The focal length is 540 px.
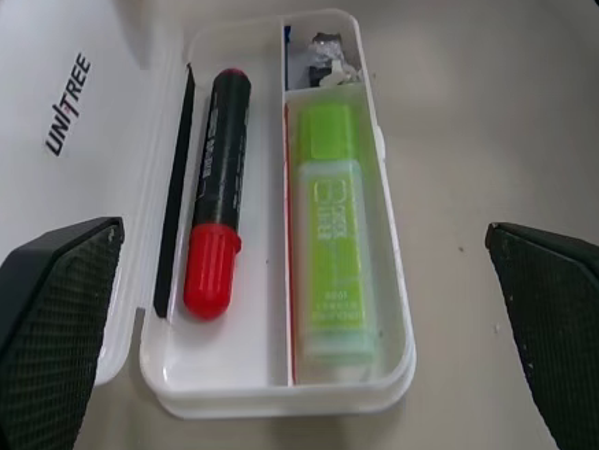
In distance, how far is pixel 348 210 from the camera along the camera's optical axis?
20.0cm

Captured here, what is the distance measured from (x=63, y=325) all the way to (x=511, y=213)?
17.2 cm

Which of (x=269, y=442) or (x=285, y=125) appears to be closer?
(x=269, y=442)

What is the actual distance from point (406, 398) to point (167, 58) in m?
0.186

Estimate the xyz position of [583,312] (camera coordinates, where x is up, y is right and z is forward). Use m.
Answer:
(-0.012, 0.038, 0.075)

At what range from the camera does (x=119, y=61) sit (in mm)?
223

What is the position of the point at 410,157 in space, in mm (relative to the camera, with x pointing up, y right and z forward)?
(29, 46, 229)

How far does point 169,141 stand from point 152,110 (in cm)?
1.8

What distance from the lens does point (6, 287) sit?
66mm

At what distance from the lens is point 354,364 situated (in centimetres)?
17.0

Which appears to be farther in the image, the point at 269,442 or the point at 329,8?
the point at 329,8

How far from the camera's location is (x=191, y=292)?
7.39 inches

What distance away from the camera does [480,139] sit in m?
0.230

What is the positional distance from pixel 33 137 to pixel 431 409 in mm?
149

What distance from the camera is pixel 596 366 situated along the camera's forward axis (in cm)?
7.2

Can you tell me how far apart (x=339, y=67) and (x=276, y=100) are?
3.5 cm

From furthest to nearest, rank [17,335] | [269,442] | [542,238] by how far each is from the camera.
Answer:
[269,442], [542,238], [17,335]

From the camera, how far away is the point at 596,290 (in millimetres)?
72

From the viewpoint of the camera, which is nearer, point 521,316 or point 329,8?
point 521,316

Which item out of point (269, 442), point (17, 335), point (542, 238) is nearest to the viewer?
point (17, 335)

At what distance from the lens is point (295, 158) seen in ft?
0.723

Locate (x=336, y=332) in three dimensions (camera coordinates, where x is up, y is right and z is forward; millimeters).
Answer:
(-34, 11, 173)
